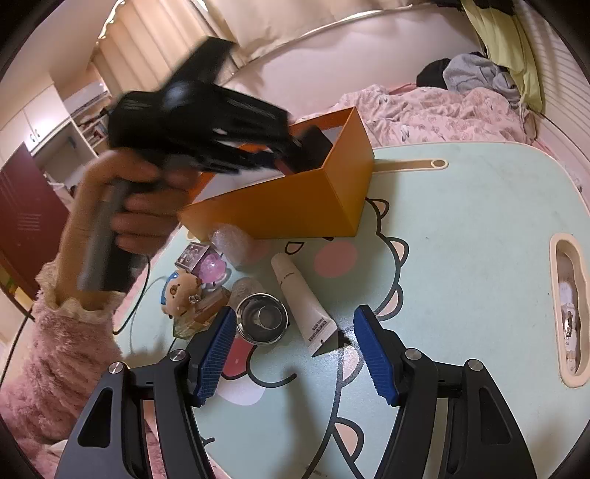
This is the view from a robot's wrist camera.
**Question:** What's the z-distance of the small metal cup at <263, 319> from the camera, in centimeters? Number only.
**Answer:** 14.3

**Question:** Is it point <111, 166> or the little plush toy at <183, 291> that's closer to the camera?
**Answer:** point <111, 166>

**Question:** The pale green table at <461, 221> is less than 30 cm from camera, true? (yes/no)
**Answer:** Yes

**Question:** Is the white tube at <301, 299> nearer to the camera than point <222, 293>, or the other way round?
**Answer:** white tube at <301, 299>

**Question:** Point <221, 313> or point <190, 386>, which one's closer?
**Answer:** point <190, 386>

